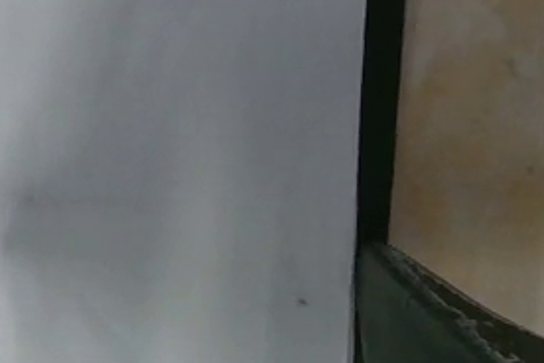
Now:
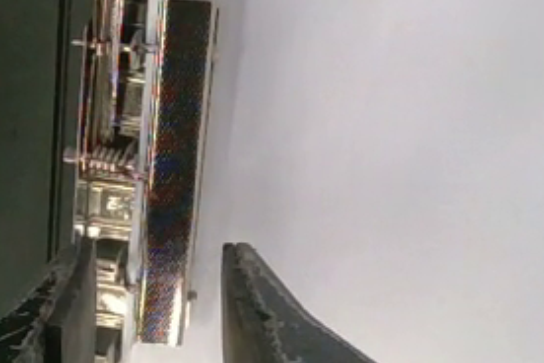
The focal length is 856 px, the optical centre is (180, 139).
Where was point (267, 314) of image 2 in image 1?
on the gripper
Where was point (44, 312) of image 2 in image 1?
on the gripper
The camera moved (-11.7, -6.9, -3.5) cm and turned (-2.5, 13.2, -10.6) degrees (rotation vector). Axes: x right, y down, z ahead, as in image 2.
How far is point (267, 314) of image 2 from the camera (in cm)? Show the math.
Same point in image 1: it moves with the camera, so can't triangulate
Depth ≈ 10.7 cm
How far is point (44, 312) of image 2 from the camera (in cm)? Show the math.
Same point in image 1: it moves with the camera, so can't triangulate
Depth ≈ 10.6 cm
